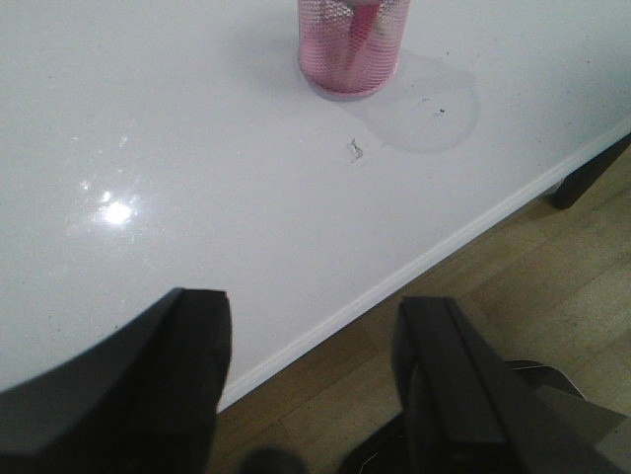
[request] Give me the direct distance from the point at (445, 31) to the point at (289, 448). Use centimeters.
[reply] Approx. 85.3 cm.
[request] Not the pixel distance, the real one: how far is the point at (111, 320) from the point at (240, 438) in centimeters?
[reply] Approx. 77.0 cm.
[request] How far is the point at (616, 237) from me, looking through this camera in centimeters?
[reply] Approx. 110.9 cm.
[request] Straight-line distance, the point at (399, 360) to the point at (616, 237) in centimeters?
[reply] Approx. 120.3 cm.
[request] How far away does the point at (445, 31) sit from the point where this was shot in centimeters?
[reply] Approx. 40.5 cm.
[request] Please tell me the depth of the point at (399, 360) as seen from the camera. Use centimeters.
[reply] Approx. 10.6 cm.
